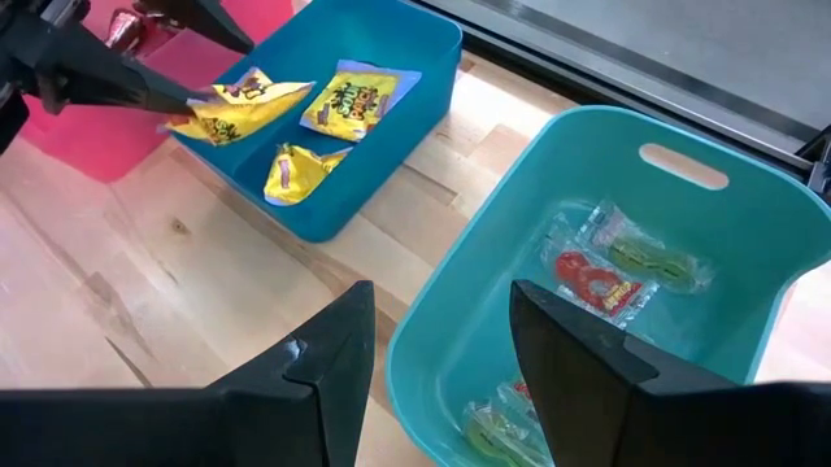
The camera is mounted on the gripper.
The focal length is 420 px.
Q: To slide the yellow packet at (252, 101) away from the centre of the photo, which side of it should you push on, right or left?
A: right
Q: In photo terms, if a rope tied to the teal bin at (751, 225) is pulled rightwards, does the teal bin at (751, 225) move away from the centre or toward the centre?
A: away from the centre
